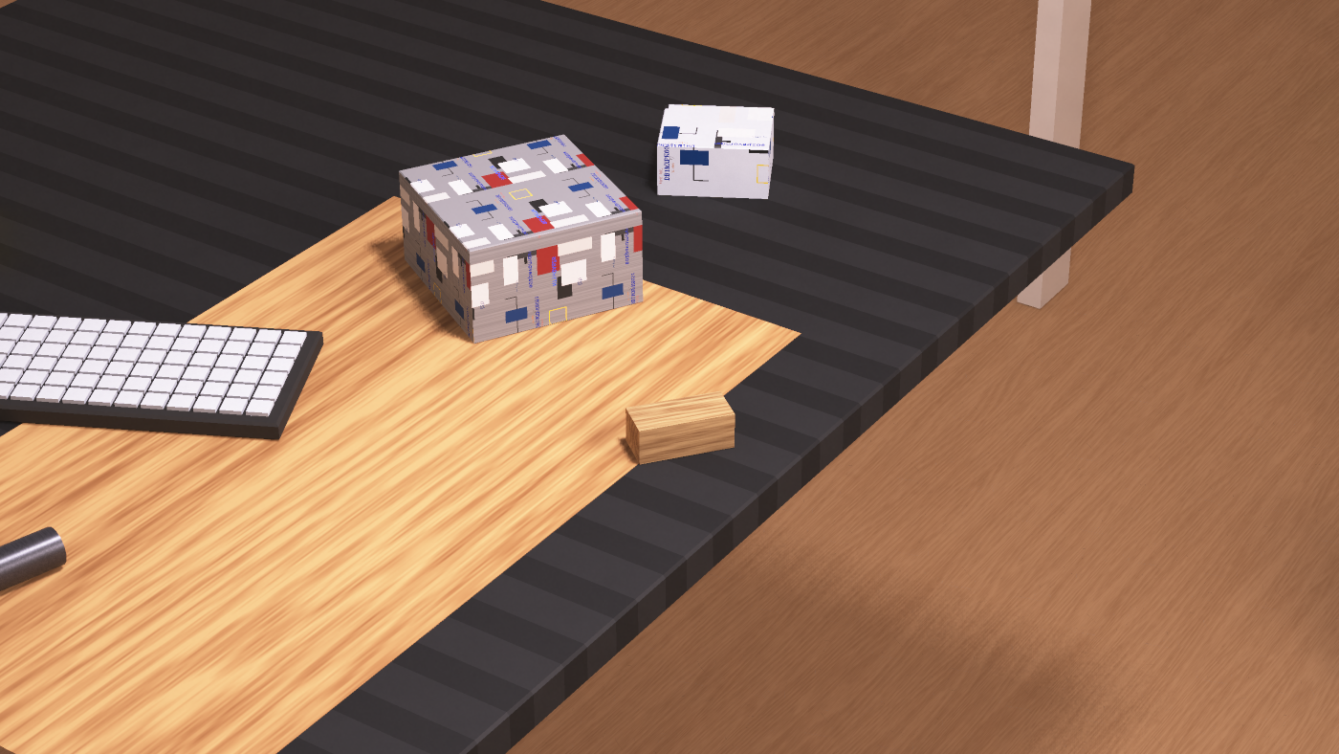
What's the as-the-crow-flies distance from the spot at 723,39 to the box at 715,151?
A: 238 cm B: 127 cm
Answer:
A
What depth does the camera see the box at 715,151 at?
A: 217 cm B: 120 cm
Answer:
A
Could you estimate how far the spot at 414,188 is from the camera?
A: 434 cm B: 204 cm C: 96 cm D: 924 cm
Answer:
B
